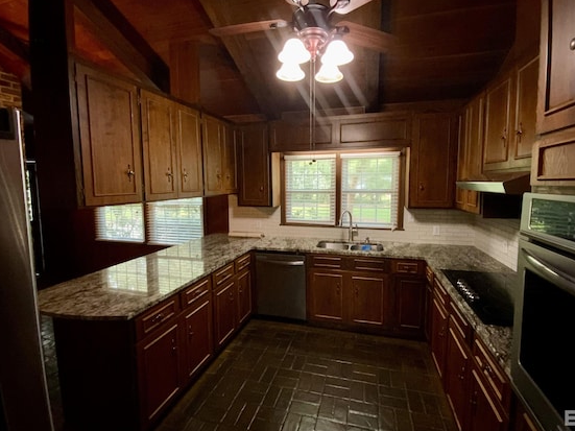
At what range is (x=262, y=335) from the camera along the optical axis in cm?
324

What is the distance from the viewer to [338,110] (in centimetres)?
346

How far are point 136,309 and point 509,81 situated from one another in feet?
9.42

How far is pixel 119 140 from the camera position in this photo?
214 cm

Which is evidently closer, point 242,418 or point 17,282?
point 17,282

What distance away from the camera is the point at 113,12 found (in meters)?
2.79

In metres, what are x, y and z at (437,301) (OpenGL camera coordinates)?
(1.28, -0.72, -2.36)

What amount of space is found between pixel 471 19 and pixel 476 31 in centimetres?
16

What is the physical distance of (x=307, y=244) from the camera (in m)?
3.51

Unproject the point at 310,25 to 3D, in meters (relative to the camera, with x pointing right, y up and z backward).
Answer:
(0.13, 1.04, -1.50)

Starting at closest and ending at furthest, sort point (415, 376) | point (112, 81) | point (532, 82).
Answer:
point (532, 82) < point (112, 81) < point (415, 376)

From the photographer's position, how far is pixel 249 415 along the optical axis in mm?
2158

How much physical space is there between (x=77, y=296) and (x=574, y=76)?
2717 mm

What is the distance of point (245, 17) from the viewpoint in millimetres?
2599

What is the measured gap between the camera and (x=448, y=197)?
305 centimetres

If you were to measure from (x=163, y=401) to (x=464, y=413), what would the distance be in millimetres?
1985

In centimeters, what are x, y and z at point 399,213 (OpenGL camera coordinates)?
(141, 3, -349)

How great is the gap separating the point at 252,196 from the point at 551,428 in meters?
3.39

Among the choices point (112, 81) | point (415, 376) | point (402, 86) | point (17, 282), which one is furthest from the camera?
point (402, 86)

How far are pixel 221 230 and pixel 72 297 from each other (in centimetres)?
236

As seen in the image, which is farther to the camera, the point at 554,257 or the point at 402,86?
the point at 402,86

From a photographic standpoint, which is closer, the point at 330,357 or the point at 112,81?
the point at 112,81

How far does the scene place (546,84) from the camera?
950 mm
